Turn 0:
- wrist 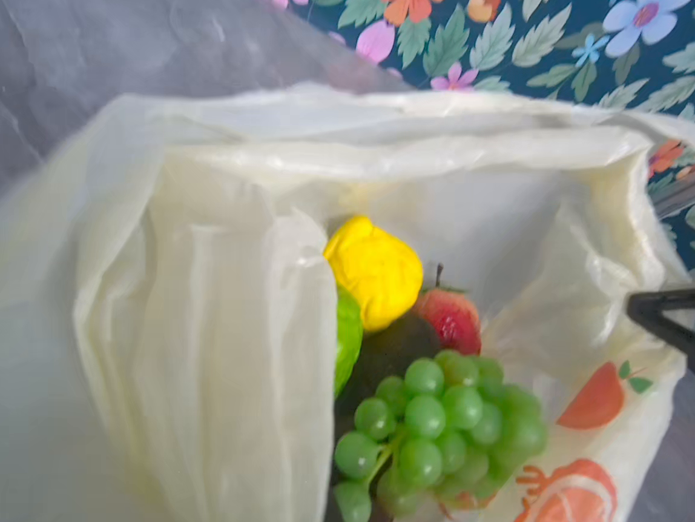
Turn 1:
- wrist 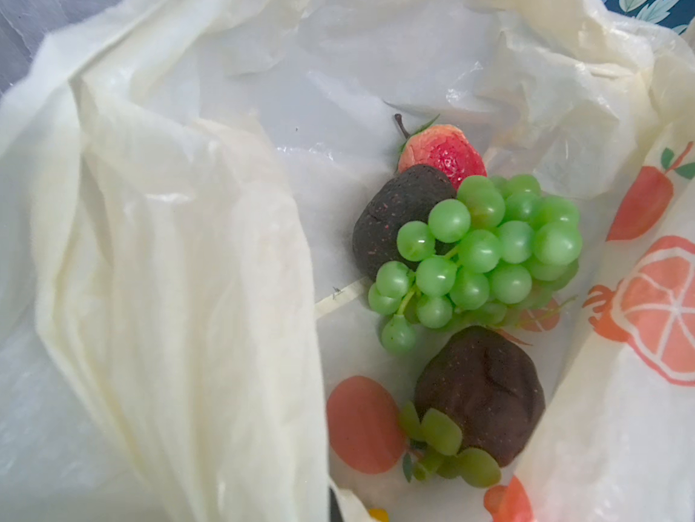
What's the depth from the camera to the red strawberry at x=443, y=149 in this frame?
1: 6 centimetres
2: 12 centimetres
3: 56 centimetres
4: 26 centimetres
4: 26 centimetres
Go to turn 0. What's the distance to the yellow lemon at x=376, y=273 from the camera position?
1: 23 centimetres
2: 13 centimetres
1: 23 centimetres
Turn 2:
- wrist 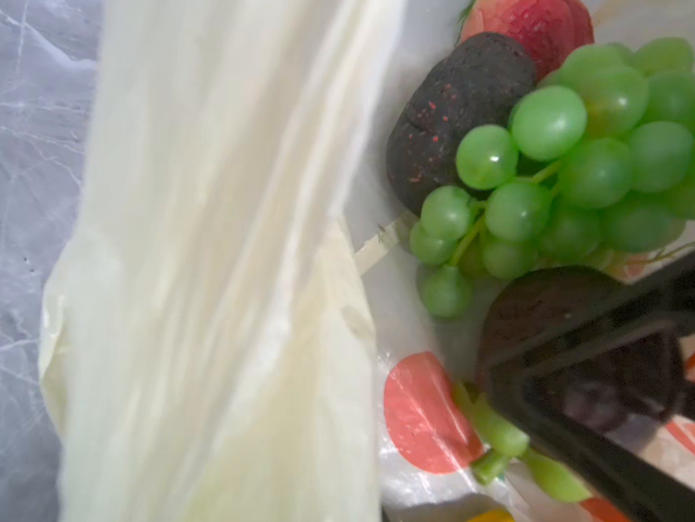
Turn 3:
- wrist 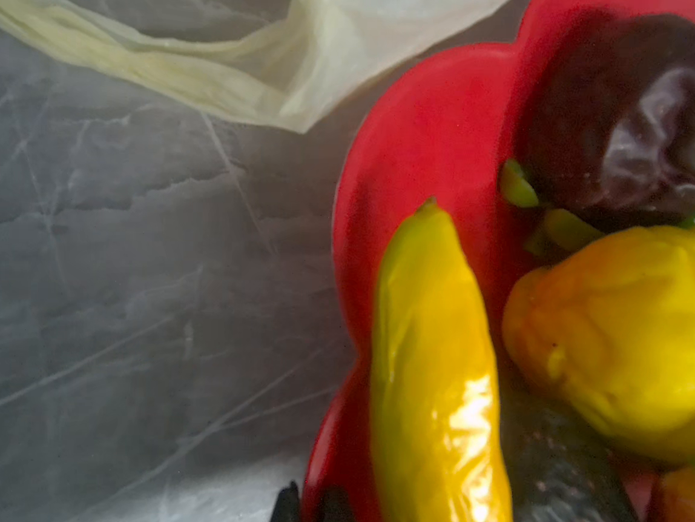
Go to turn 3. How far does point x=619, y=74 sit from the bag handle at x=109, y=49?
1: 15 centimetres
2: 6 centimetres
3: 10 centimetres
1: 15 centimetres
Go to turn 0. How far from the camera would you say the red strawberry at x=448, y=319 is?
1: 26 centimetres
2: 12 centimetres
1: 26 centimetres
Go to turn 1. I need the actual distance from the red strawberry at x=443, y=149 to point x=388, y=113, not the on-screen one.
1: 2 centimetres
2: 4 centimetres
2: 4 centimetres
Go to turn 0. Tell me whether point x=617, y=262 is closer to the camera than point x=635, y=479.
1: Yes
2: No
2: No
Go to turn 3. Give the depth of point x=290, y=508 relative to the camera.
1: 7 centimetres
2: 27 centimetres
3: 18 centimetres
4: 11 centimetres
1: 7 centimetres
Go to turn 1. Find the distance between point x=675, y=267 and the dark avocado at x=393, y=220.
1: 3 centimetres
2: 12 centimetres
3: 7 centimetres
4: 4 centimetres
2: 12 centimetres
